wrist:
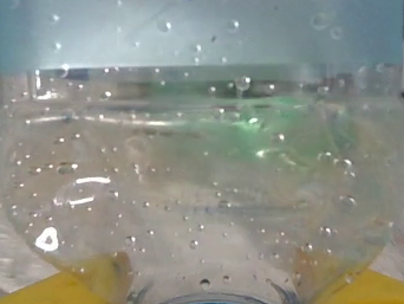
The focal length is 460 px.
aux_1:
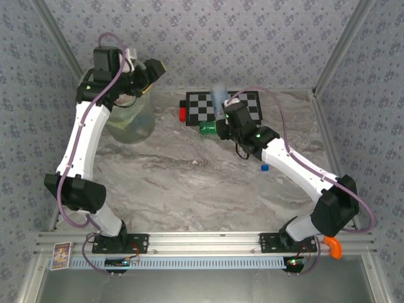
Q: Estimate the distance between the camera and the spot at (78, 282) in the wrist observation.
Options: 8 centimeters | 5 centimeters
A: 8 centimeters
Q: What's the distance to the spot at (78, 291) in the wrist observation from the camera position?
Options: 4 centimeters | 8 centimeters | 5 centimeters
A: 8 centimeters
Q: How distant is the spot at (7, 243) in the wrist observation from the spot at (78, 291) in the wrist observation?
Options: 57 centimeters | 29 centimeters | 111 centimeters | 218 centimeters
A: 29 centimeters
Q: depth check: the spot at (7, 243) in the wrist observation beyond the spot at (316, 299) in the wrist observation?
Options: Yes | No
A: Yes
